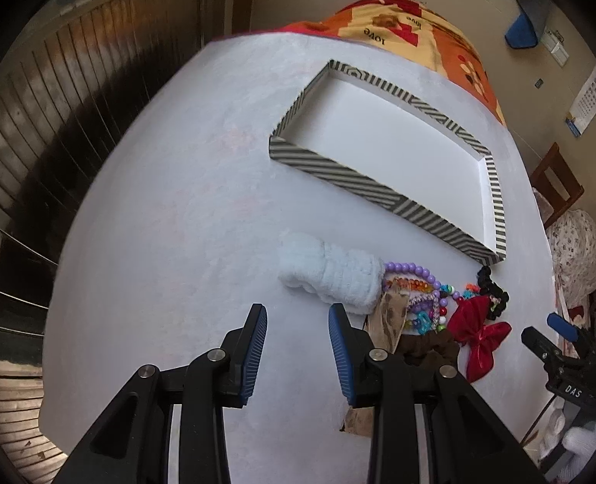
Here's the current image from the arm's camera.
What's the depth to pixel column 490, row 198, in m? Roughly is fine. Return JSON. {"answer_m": 0.28}
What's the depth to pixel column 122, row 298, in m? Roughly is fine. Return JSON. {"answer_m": 0.17}
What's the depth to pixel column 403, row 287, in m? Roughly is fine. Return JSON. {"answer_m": 0.21}
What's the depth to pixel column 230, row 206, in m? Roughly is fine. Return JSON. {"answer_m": 0.22}
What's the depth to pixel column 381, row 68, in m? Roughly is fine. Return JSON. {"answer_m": 0.34}
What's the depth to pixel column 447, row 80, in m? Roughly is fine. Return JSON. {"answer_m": 0.35}
